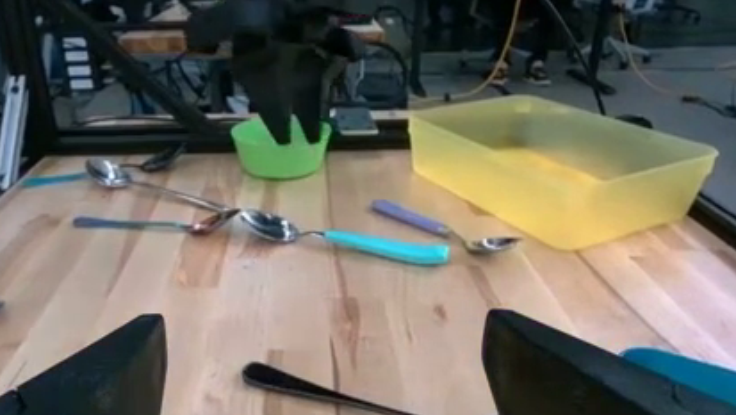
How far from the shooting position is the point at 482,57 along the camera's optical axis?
4.355 metres

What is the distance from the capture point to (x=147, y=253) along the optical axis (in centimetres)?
50.6

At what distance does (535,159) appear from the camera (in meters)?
0.762

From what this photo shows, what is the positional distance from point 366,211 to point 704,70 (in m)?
4.781

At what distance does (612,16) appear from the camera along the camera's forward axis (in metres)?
4.674

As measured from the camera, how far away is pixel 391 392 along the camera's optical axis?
362mm

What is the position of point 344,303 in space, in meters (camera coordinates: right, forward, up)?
(-0.019, 0.450, -0.075)

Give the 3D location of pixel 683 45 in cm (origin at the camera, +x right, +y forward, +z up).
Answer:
(231.1, 476.5, 119.2)

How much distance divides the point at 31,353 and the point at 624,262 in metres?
0.480

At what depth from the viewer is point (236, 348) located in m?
0.391

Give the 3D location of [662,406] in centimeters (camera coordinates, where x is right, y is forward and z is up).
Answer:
(3.6, 7.6, -2.5)

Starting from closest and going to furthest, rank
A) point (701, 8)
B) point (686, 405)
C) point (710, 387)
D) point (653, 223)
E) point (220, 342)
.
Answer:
point (686, 405), point (710, 387), point (220, 342), point (653, 223), point (701, 8)

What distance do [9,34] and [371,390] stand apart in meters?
0.621

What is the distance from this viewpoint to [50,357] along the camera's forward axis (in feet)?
1.221

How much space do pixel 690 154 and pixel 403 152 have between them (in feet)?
1.013

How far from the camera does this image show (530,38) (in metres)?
4.303

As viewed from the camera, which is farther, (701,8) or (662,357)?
(701,8)

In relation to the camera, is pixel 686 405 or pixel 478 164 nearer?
pixel 686 405

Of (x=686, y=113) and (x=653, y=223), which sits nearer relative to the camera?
(x=653, y=223)

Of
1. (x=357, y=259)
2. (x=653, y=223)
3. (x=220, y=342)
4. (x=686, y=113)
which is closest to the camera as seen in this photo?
(x=220, y=342)

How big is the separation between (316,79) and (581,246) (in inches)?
10.85

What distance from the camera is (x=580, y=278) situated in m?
0.501

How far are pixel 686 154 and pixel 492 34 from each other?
377.5cm
